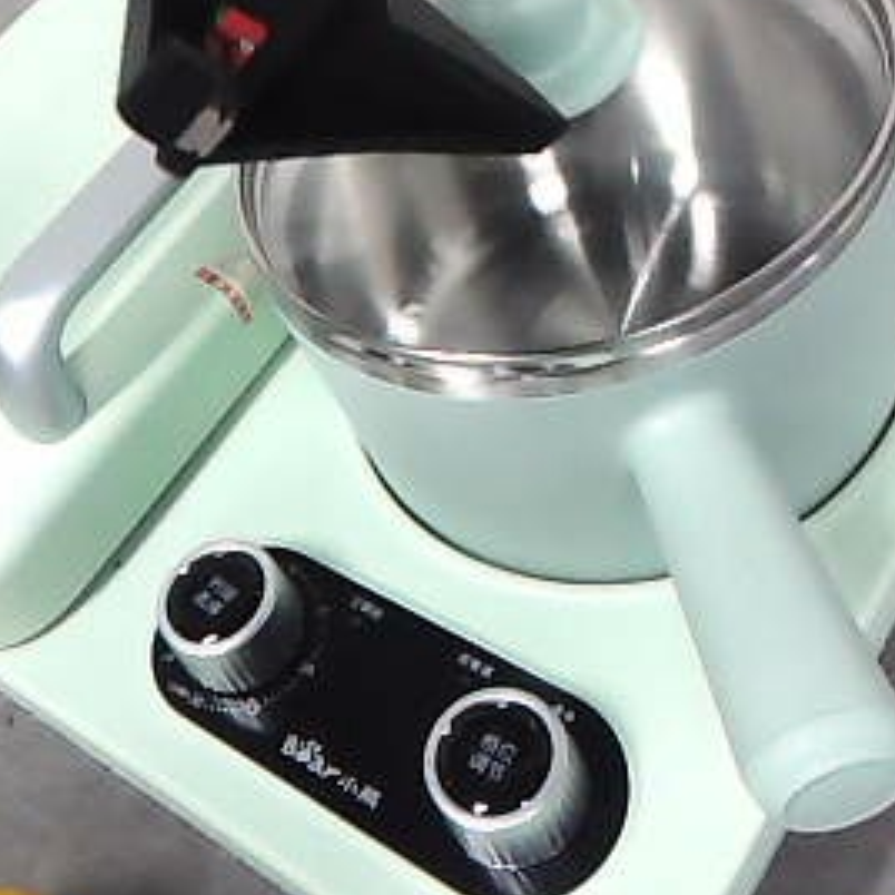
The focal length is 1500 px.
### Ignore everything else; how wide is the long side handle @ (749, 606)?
2.9cm

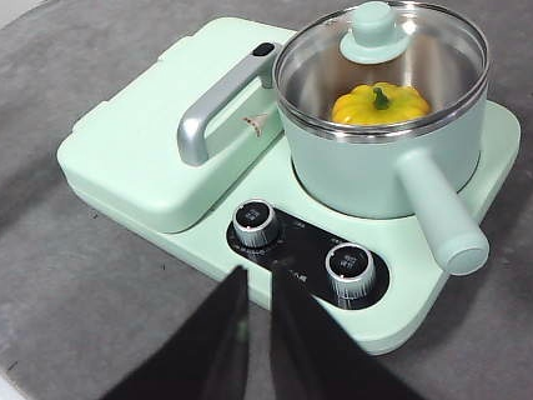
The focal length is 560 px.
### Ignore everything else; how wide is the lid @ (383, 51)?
10.0cm

